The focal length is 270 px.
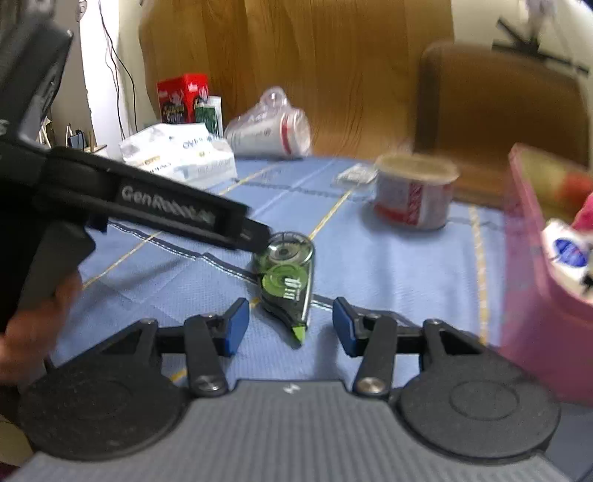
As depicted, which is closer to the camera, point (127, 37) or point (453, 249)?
point (453, 249)

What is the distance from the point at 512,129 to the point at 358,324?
0.46 m

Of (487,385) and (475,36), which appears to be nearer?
(487,385)

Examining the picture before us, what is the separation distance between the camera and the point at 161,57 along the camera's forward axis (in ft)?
1.86

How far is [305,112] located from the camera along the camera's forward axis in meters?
0.52

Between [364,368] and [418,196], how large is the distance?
201 mm

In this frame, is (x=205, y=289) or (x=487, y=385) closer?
(x=487, y=385)

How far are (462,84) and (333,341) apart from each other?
446 millimetres

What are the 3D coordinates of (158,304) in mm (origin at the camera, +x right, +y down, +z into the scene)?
(-97, 51, 186)

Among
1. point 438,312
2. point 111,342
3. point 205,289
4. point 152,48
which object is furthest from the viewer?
point 152,48

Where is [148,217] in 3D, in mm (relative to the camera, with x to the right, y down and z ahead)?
(-50, -7, 90)

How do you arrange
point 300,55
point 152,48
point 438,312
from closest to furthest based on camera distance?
point 438,312, point 300,55, point 152,48

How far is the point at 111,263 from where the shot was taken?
239mm

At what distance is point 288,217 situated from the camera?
0.939 feet

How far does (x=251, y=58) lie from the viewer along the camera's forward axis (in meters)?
0.51

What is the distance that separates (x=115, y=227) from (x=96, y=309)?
6.05 inches

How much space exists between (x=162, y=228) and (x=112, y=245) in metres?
0.23

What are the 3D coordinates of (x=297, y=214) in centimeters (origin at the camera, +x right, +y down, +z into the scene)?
(0.9, -2.3, 28.7)

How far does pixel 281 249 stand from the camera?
201mm

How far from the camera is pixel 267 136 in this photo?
0.47 m

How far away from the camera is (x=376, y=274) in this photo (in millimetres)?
194

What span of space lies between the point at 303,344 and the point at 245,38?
0.60m

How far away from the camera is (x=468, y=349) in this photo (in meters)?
0.07
